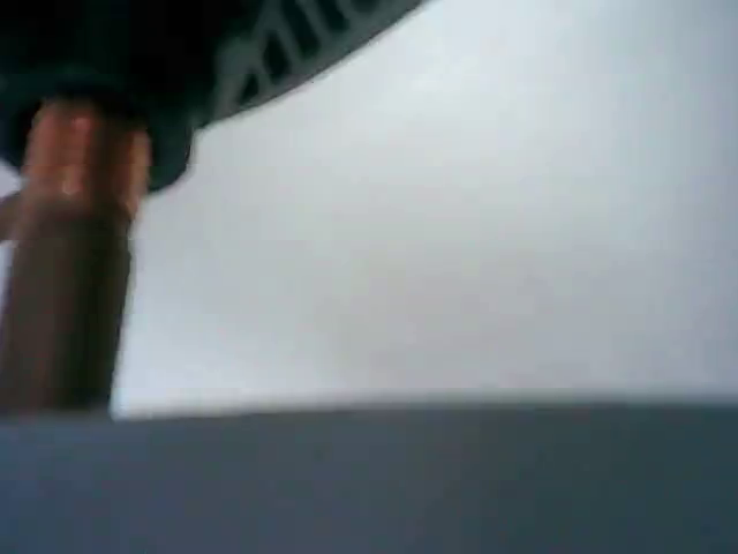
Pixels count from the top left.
<question>Please tell me the depth of the point at (253, 395) as seen from the camera. (Unit: inches) No need to be exact. Don't use digits.</question>
<answer>ten inches</answer>
<question>distance camera the point at (336, 389)
(Unit: inches) No need to be exact. Don't use digits.</question>
<answer>ten inches</answer>
<question>Can you tell how far the point at (148, 353) is from the camera, in inches? No need to be exact. Don't use digits.</question>
<answer>ten inches</answer>
<question>Give me the direct distance from the point at (152, 364) to the point at (253, 395). (Unit: inches) No need to be exact. Don't use digits.</question>
<answer>two inches</answer>
<question>how far the point at (336, 389) from the point at (148, 353)
(Unit: inches) No need to be exact. Don't use digits.</question>
<answer>four inches</answer>
<question>For this image, determine the depth of the point at (152, 364). (Unit: inches) No need to be exact. Don't use digits.</question>
<answer>ten inches</answer>
